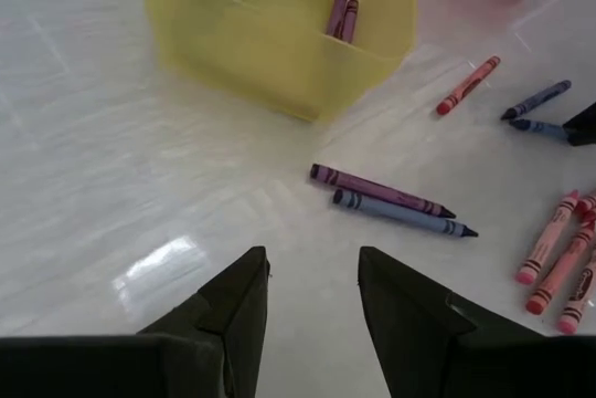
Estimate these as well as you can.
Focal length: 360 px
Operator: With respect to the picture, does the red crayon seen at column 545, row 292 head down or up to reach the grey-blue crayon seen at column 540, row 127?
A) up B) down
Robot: A
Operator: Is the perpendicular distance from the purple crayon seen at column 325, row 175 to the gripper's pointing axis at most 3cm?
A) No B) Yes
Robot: B
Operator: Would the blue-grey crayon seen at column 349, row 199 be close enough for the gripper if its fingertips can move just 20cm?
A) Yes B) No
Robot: A
